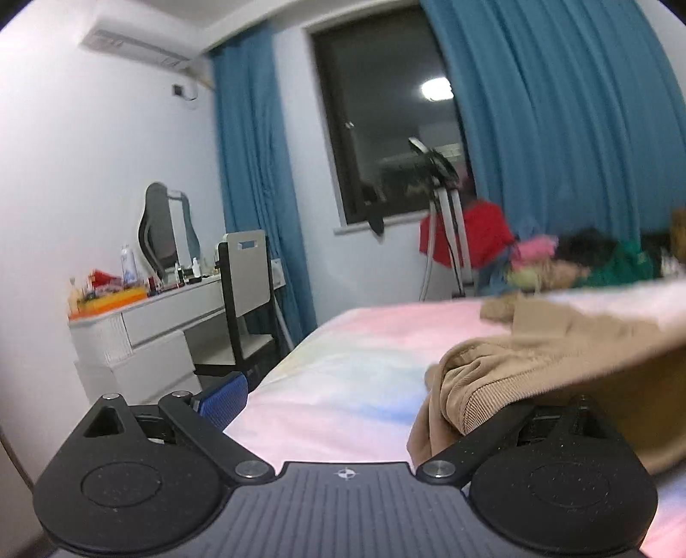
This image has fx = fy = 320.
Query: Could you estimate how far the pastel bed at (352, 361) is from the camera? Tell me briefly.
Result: Somewhere near 0.48 meters.
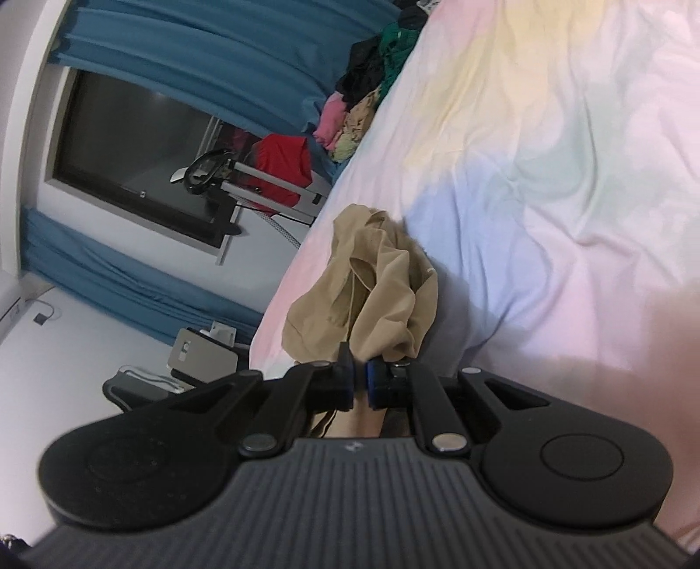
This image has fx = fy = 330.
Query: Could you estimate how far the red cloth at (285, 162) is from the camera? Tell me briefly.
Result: Somewhere near 1.28 meters.
